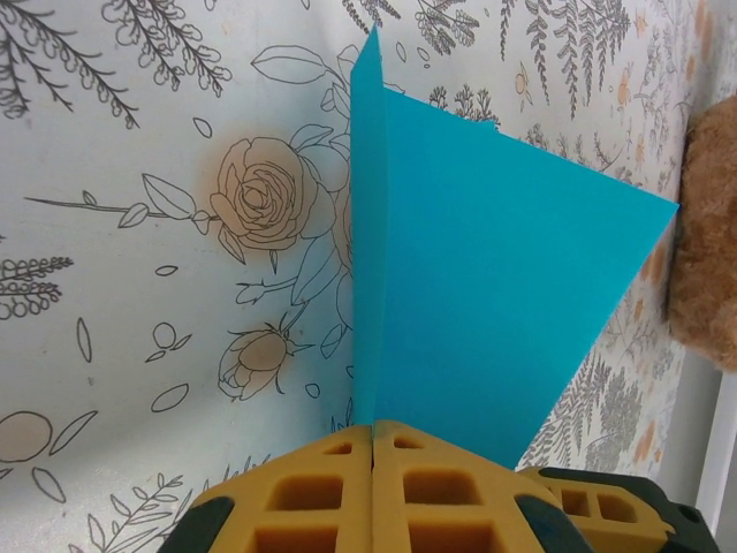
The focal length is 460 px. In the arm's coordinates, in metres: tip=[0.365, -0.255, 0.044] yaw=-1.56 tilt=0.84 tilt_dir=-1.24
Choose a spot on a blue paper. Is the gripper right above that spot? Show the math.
Blue paper: at (484, 288)
Going straight down, the gripper lands at: (277, 396)
Offset right in the image ≈ 0.036 m
Offset up in the image ≈ 0.027 m
Image right, in the arm's axes = (cos(yaw), sin(yaw)) = (cos(-1.56), sin(-1.56)) = (0.011, -1.000)
Image up, in the arm's axes = (-sin(yaw), cos(yaw)) = (1.000, 0.011)
Move = offset right × image right + offset up × image up = 0.036 × (0.011, -1.000) + 0.027 × (1.000, 0.011) = (0.027, -0.036) m
New position = tip + move = (0.365, -0.255) + (0.027, -0.036) = (0.392, -0.291) m
Distance to move = √(0.027² + (-0.036)²) = 0.045 m
Lined up (within 0.02 m)? 0.045 ≥ 0.02, so no
